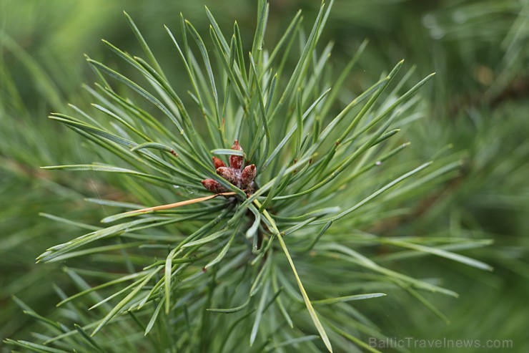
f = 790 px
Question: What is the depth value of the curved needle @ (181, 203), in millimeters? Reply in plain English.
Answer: Approximately 237 mm.

